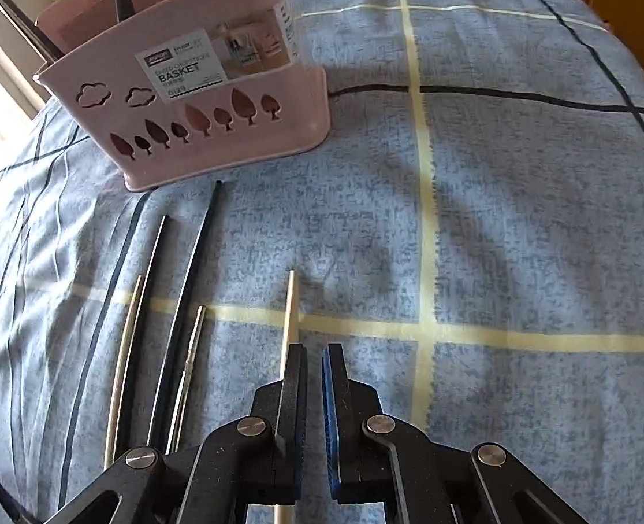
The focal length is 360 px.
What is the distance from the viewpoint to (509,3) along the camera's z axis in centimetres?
25.1

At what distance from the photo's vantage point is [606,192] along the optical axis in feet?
0.449

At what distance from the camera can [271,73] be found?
0.513 feet

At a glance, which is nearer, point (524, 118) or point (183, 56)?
point (183, 56)

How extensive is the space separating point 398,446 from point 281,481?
0.027m

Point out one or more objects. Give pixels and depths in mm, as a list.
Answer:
- pale wooden chopstick (289, 318): 145 mm

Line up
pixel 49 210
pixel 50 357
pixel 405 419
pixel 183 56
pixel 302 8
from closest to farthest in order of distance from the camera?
1. pixel 405 419
2. pixel 183 56
3. pixel 50 357
4. pixel 49 210
5. pixel 302 8

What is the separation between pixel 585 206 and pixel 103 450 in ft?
0.873

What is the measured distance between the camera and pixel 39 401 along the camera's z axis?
0.502ft

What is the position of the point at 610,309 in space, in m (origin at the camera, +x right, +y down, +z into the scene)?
(0.124, 0.020, 0.114)

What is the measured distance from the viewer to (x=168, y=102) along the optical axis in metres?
0.164

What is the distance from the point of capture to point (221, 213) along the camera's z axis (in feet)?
0.605

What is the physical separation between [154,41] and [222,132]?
2.69 inches

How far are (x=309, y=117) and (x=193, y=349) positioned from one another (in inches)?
5.34

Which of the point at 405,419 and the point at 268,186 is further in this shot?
the point at 268,186

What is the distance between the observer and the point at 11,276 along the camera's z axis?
21.3 cm

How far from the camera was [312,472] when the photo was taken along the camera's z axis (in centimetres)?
11.4

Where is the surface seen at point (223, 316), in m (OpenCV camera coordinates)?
(-0.044, 0.024, 0.155)
